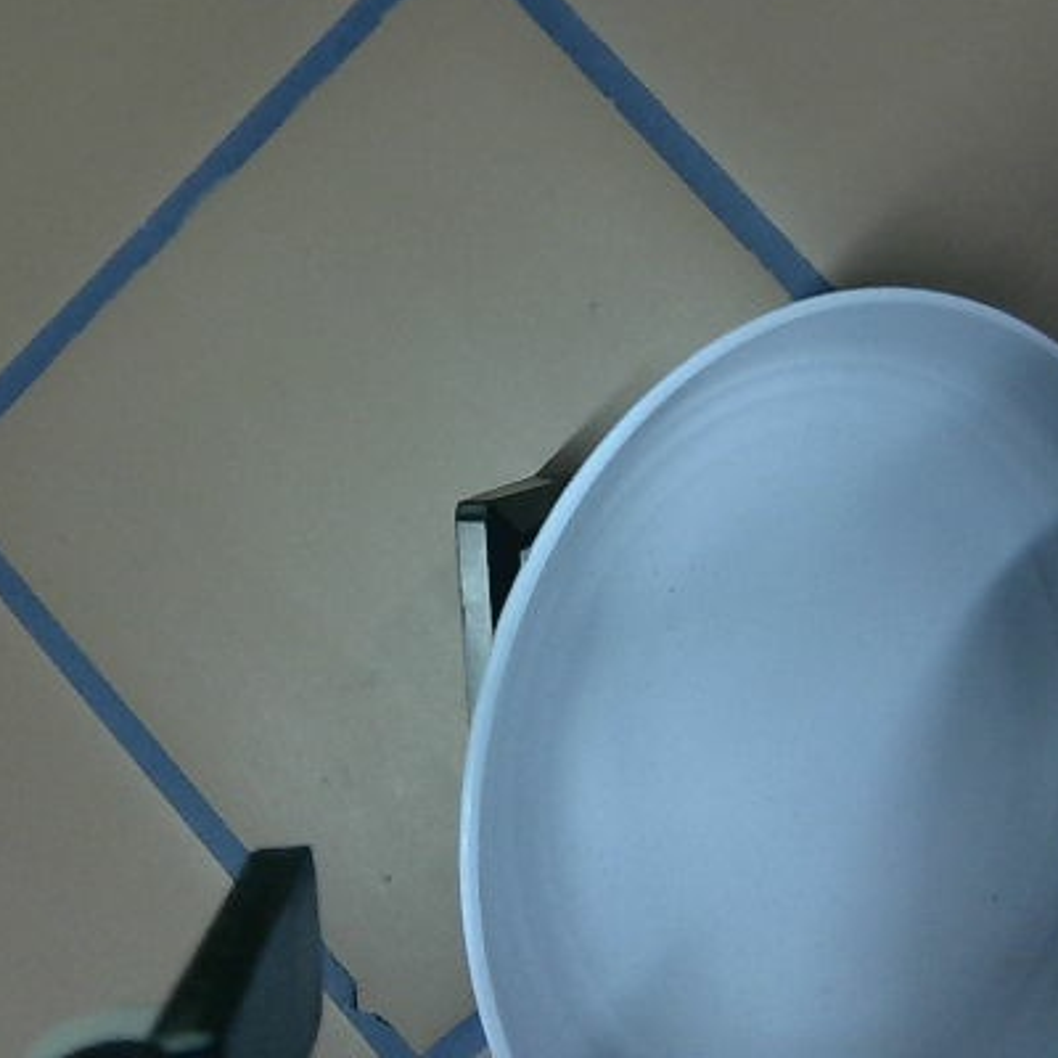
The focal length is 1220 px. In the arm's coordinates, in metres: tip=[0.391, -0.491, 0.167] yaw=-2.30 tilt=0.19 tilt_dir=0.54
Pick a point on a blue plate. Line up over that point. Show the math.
Blue plate: pixel (847, 691)
Spot straight below the gripper: (739, 658)
Gap right in the image ≈ 0.024 m
Gap up in the image ≈ -0.010 m
Image right, in the arm's axes = (cos(yaw), sin(yaw)) = (cos(-2.30), sin(-2.30)) = (-0.666, -0.746)
Image up, in the arm's axes = (-sin(yaw), cos(yaw)) = (0.746, -0.666)
Move = gap right × image right + gap up × image up = 0.024 × (-0.666, -0.746) + (-0.010) × (0.746, -0.666) = (-0.023, -0.011) m
Target = tip + move = (0.391, -0.491) + (-0.023, -0.011) = (0.368, -0.502) m
Distance to move = √((-0.023)² + (-0.011)²) = 0.025 m
Lined up before the move (within 0.02 m)? 0.025 ≥ 0.02, so no
